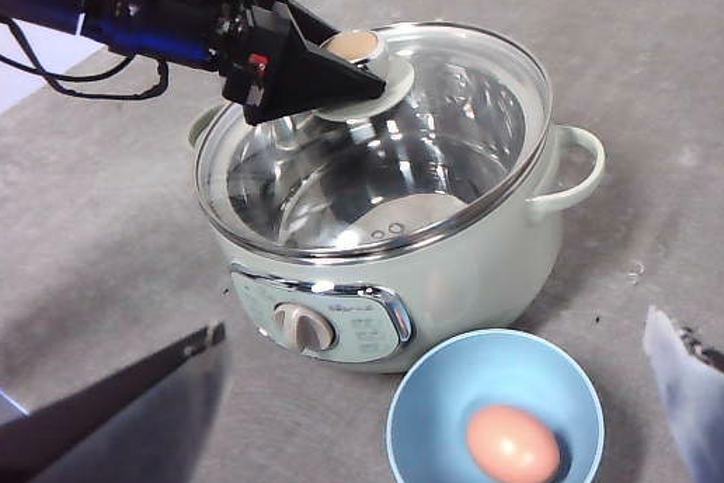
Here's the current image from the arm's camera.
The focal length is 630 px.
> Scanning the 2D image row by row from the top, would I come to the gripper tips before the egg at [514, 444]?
Yes.
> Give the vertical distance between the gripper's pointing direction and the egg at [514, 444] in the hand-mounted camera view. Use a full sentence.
Looking through the wrist camera, the vertical separation between the gripper's forward line and the egg at [514, 444] is 17.8 centimetres down.
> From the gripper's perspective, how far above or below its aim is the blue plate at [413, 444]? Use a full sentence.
The up/down move of the end effector in its own frame that lines it up with the blue plate at [413, 444] is 18.7 centimetres down.
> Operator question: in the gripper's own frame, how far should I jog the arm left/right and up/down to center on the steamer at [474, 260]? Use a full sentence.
It's 1.8 centimetres right and 8.4 centimetres down in the gripper's frame.
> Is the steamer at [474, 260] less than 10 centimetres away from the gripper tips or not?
No.
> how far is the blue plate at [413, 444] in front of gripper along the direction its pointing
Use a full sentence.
The remaining forward travel before the fingers are even with the blue plate at [413, 444] is 18.3 centimetres.
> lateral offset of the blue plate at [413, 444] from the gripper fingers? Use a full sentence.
Relative to the jaws, the side-to-side position of the blue plate at [413, 444] is 1.8 centimetres left.
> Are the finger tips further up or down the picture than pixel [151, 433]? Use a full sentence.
In the picture, the finger tips appear further up.
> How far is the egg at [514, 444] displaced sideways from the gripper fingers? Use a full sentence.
Measured sideways from the fingers, the position of the egg at [514, 444] is 4.0 centimetres right.
